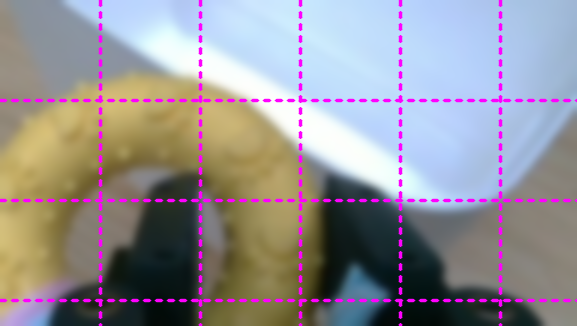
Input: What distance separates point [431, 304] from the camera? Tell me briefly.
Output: The z-distance from the camera to point [431, 304] is 78 millimetres.
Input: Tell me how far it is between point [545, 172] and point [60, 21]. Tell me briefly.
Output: As the crow flies, point [545, 172] to point [60, 21] is 301 millimetres.
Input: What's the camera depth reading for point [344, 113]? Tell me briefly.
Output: Seen from the camera, point [344, 113] lies at a depth of 370 millimetres.
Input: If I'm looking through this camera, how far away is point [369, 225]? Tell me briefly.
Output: Point [369, 225] is at a depth of 89 millimetres.
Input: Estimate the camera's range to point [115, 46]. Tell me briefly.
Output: Seen from the camera, point [115, 46] lies at a depth of 200 millimetres.
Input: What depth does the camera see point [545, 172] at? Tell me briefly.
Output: The camera sees point [545, 172] at a depth of 364 millimetres.
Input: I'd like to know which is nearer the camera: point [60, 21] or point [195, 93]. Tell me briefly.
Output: For point [60, 21] versus point [195, 93], closer to the camera is point [195, 93].
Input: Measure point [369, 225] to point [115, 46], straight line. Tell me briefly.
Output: The direct distance between point [369, 225] and point [115, 46] works out to 146 millimetres.
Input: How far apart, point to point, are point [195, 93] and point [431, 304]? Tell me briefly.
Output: The distance from point [195, 93] to point [431, 304] is 60 millimetres.
